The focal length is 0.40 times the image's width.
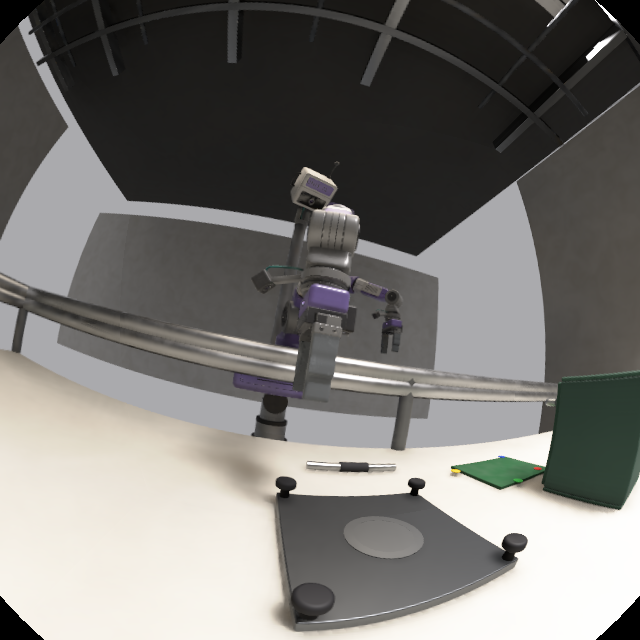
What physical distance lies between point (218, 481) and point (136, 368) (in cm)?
716.5

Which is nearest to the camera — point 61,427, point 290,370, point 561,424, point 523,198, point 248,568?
point 248,568

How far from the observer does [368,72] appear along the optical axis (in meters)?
2.29

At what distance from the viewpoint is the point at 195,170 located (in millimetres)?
5326

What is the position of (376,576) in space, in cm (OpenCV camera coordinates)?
(4.8, 21.6, 13.2)

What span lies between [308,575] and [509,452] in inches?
30.03

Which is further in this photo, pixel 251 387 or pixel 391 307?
pixel 391 307

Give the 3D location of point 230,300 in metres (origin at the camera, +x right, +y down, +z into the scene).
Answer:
(-2.352, -0.512, 6.400)

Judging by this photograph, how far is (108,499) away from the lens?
155 millimetres

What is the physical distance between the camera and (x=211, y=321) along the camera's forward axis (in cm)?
620.1

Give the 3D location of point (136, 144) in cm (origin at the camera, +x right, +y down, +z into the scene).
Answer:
(-460.3, -440.3, 411.5)

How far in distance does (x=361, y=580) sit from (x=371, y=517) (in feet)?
0.39

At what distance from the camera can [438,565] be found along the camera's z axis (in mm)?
138

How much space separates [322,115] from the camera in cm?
363.4

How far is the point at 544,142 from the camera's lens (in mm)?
2574

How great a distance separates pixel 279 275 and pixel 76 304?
20.999ft

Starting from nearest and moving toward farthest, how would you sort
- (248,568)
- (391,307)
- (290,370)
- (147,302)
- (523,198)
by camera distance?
(248,568) < (290,370) < (391,307) < (523,198) < (147,302)

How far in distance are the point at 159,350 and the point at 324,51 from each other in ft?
14.80

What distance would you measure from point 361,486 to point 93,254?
30.714 ft

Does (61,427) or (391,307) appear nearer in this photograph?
(61,427)

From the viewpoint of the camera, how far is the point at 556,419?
30.3 centimetres

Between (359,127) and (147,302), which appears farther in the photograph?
(147,302)

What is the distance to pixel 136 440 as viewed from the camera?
0.34 meters
